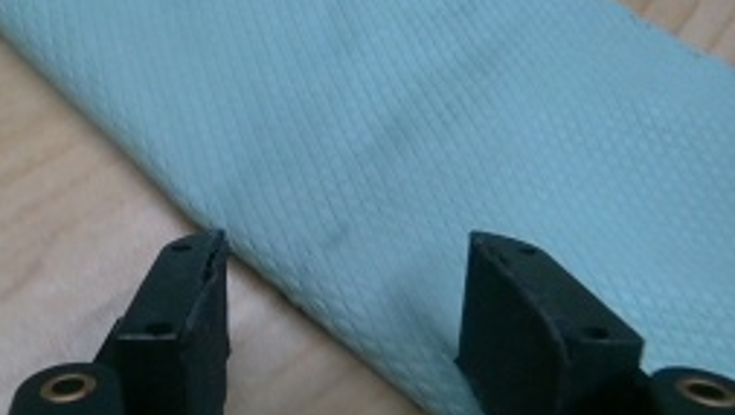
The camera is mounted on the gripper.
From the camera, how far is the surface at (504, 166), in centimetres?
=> 14.2 cm
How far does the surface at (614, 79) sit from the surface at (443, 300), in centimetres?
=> 8.7 cm
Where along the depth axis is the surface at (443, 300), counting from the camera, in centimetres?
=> 10.3 cm
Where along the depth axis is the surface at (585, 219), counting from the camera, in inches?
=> 5.5 in
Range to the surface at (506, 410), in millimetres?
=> 84 mm
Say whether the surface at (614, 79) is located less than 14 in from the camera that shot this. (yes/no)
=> yes
